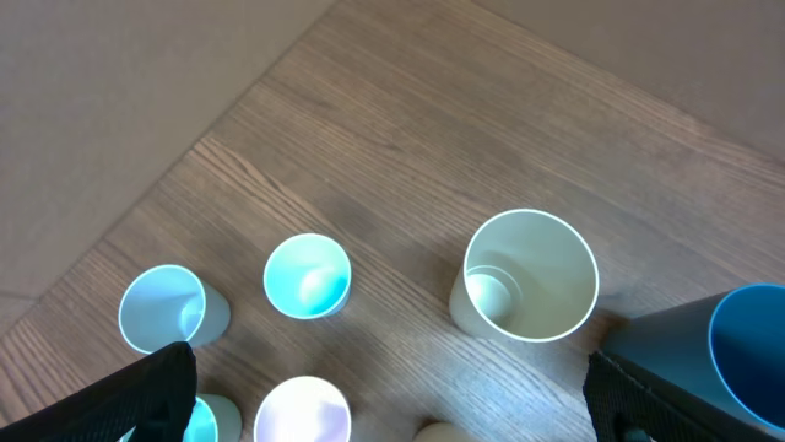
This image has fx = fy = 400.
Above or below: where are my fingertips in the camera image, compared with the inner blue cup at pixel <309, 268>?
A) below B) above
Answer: A) below
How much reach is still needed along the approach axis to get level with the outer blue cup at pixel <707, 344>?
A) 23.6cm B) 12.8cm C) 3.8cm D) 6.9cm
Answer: B) 12.8cm
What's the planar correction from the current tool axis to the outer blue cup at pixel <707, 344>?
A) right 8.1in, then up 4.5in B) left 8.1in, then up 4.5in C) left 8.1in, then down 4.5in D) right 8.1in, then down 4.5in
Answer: D) right 8.1in, then down 4.5in
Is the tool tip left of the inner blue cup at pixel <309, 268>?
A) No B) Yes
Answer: A) No
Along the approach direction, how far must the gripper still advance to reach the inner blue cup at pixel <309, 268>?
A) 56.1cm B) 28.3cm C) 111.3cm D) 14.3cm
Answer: B) 28.3cm
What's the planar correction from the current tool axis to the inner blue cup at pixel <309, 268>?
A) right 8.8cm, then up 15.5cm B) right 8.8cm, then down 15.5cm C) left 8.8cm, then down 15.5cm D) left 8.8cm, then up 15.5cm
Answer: C) left 8.8cm, then down 15.5cm
